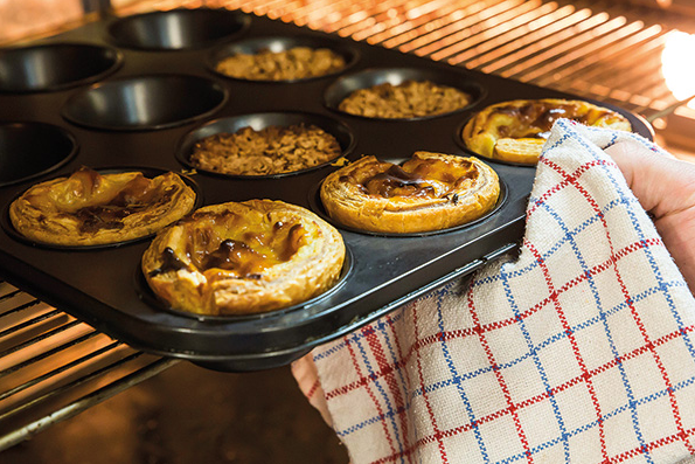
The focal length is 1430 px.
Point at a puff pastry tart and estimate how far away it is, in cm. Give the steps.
Location: (243, 258)
Edge pixels: (143, 268), (343, 247)
Span in pixels = √((343 − 143)² + (268 − 247)²) = 201 px
Physical span ≈ 6.9 cm
Depth = focal length × physical span ÷ span in pixels = 1430 × 6.9 ÷ 201 = 49.1 cm
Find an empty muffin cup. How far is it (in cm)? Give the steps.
Location: (145, 103)
Edge pixels: (62, 111), (227, 94)
Span in pixels = √((227 − 62)² + (111 − 94)²) = 166 px
Physical span ≈ 7.7 cm
Depth = focal length × physical span ÷ span in pixels = 1430 × 7.7 ÷ 166 = 66.3 cm
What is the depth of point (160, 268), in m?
0.479
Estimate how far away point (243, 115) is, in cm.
62.9
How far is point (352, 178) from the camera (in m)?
0.541
